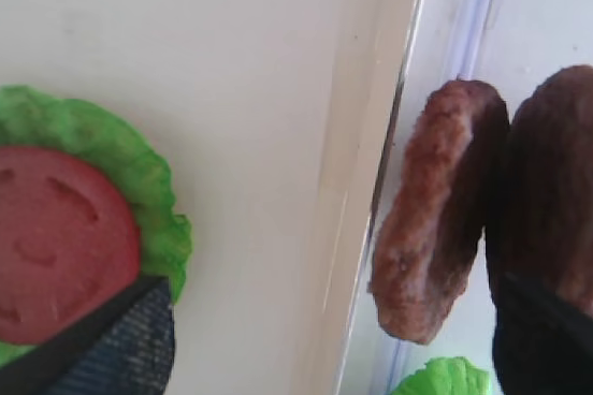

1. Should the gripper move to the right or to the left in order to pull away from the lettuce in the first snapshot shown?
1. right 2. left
1
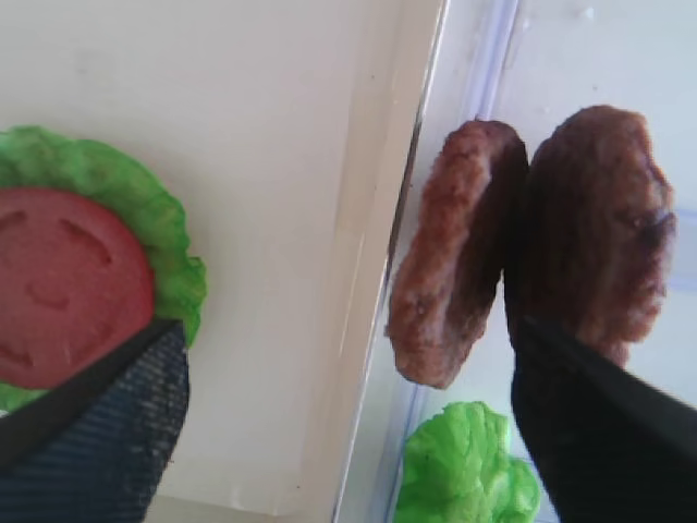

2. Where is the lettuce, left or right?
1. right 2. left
2
